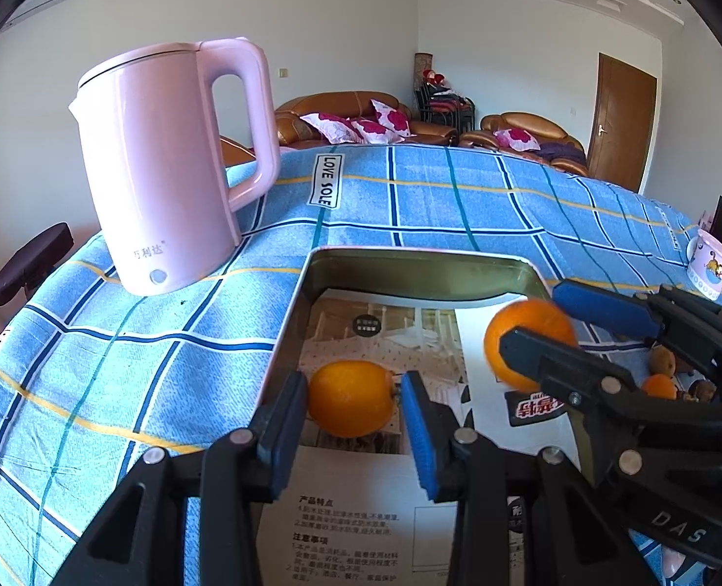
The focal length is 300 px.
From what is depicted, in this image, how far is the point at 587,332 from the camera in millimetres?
187

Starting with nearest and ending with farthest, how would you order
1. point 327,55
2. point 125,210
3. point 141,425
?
point 141,425 → point 125,210 → point 327,55

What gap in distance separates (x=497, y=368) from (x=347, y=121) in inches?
98.96

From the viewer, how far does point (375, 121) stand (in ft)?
8.536

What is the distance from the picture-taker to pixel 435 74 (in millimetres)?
3133

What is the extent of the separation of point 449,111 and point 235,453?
4026mm

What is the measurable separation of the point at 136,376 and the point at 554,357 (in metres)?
0.225

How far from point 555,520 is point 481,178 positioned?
38.1 cm

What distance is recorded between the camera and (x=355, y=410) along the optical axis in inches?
4.39

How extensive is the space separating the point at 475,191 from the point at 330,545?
36.9 centimetres

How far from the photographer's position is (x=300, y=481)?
11.6 cm

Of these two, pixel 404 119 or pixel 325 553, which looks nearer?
pixel 325 553

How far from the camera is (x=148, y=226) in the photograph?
0.646 ft

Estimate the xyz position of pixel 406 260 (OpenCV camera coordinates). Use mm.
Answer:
(30, -21, 192)

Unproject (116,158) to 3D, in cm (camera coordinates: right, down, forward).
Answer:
(-19.2, -10.9, 15.9)

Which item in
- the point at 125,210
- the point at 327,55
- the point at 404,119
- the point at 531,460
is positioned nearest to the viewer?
the point at 531,460

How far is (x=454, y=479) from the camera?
64 mm

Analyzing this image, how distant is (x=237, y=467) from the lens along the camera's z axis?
63mm

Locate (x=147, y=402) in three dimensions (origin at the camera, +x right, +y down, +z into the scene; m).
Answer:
(-0.124, 0.063, 0.133)

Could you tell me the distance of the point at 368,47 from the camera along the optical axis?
8.527 feet

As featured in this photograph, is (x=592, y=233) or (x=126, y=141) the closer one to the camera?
(x=126, y=141)

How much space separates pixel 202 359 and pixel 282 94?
273.7 cm

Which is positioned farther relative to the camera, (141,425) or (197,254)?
(197,254)
